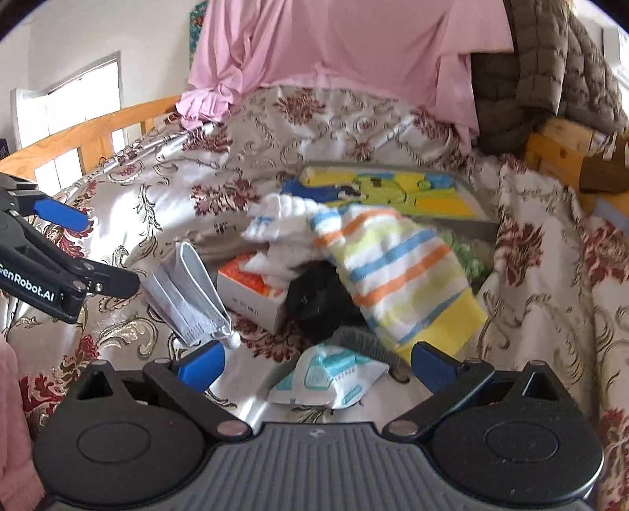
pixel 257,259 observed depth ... 27.5cm
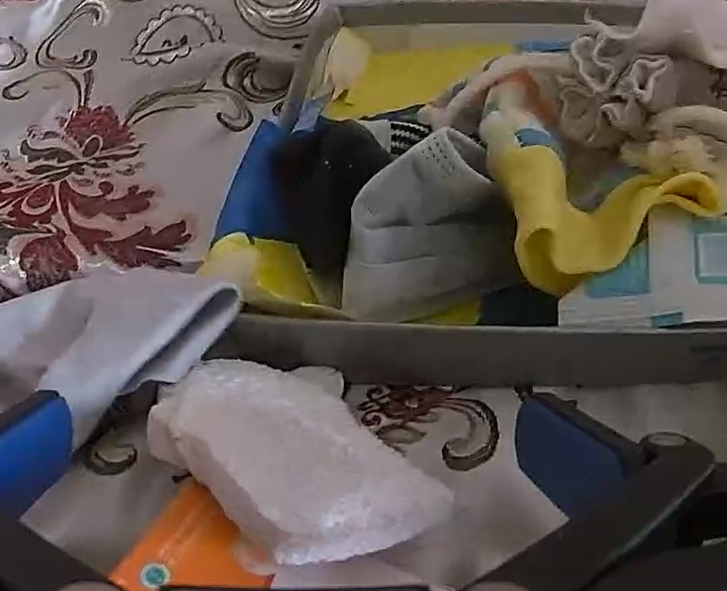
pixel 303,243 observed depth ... 25.0cm
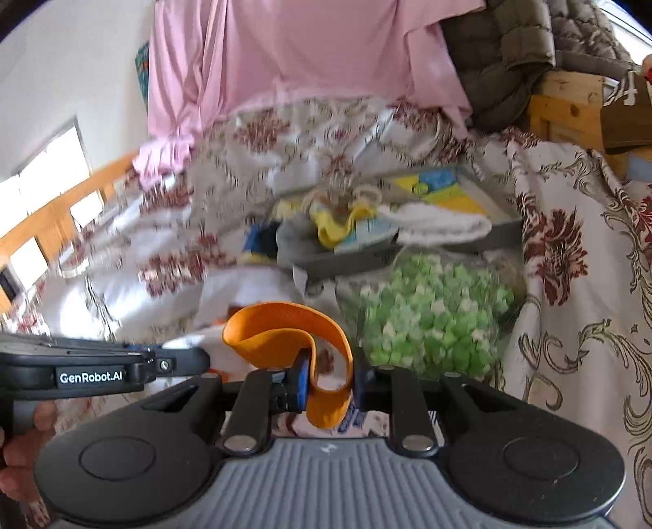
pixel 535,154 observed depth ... 38.3cm
